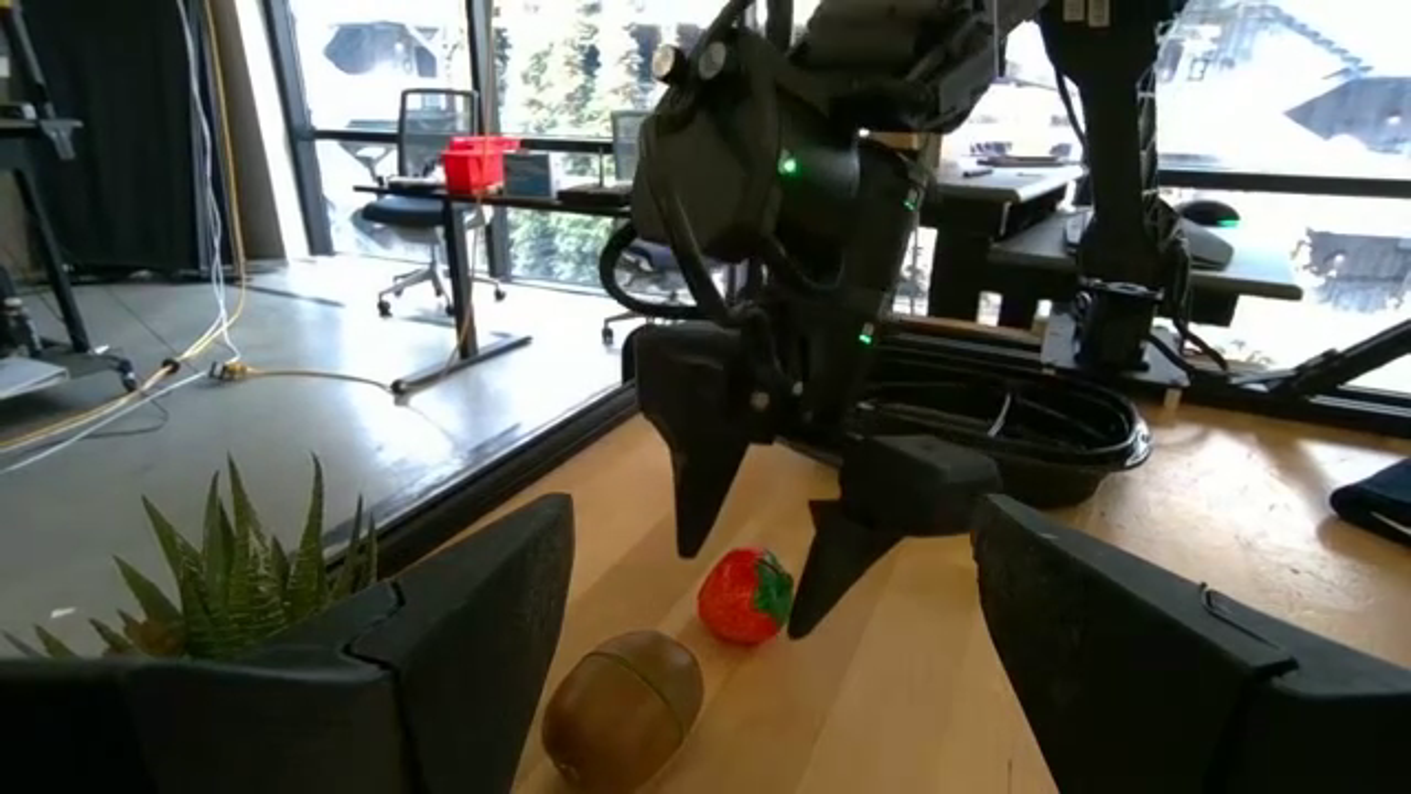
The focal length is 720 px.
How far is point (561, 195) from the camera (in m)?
2.205
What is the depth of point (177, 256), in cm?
344.3
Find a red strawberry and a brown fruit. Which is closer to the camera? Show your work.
Red strawberry: at (746, 592), depth ≈ 33.1 cm
Brown fruit: at (625, 704), depth ≈ 25.5 cm
Compare the depths: 25.5 < 33.1
Closer to the camera: brown fruit
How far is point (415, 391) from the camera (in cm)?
255.2
